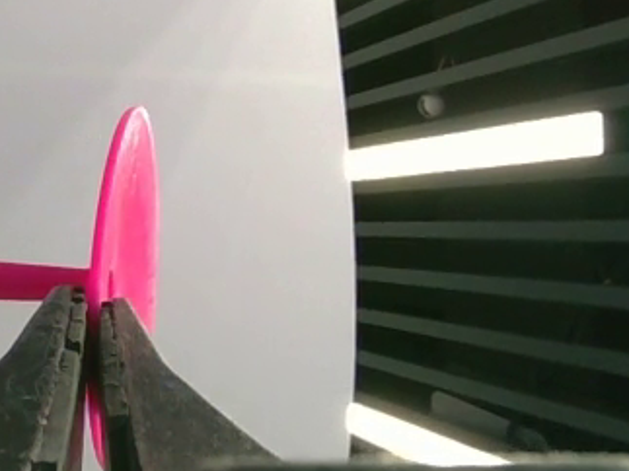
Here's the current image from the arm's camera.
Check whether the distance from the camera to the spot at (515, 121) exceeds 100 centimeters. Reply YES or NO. YES
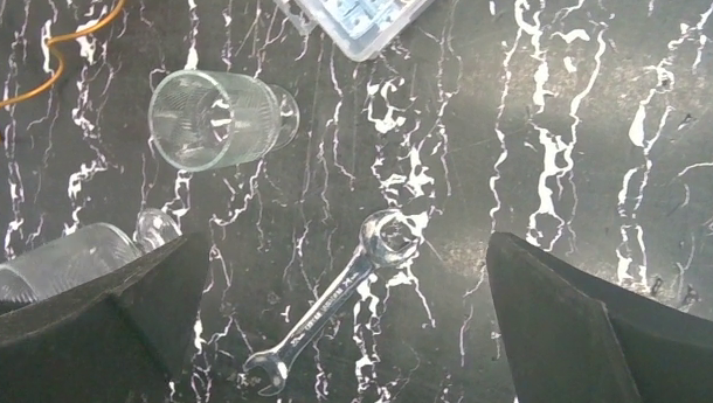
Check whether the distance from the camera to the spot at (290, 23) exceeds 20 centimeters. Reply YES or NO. YES
